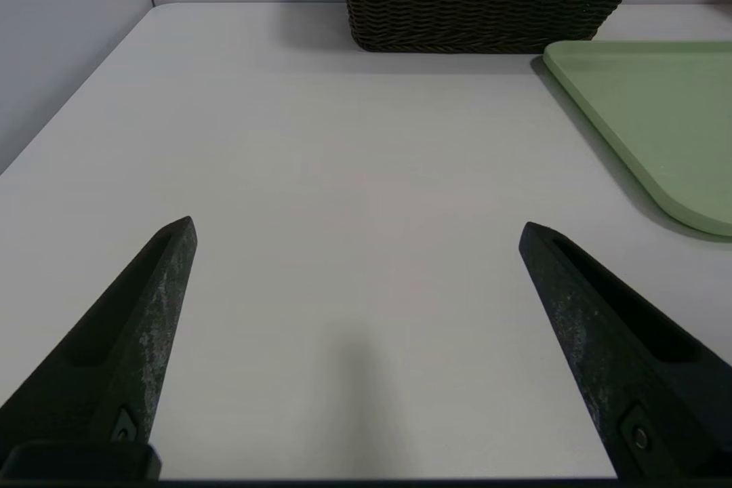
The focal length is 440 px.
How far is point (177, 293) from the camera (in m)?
0.107
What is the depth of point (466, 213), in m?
0.266
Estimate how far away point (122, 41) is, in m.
0.470
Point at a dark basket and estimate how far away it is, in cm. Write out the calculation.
Location: (472, 27)
Endpoints: (350, 27), (598, 27)
Apparent span = 598 - 350 = 248 px
True span ≈ 23.5 cm
Depth = focal length · true span / apparent span = 440 · 23.5 / 248 = 41.7 cm
